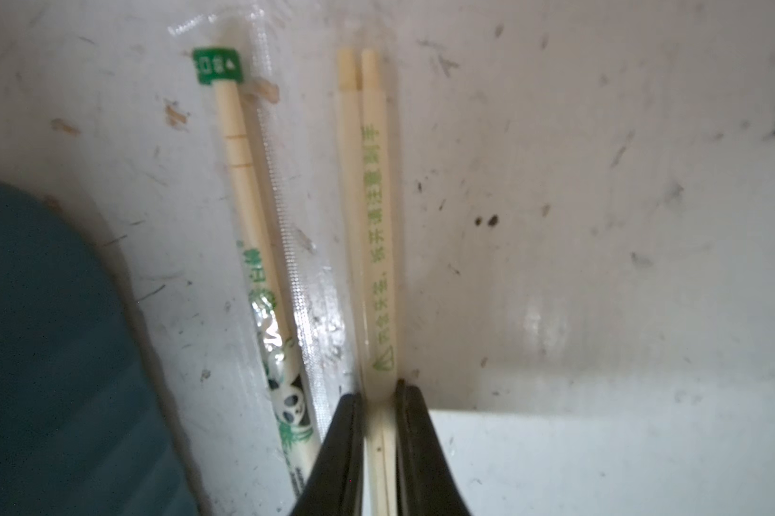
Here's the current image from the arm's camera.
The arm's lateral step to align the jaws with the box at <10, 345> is 7.7 centimetres left.
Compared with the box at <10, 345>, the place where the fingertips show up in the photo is lower.
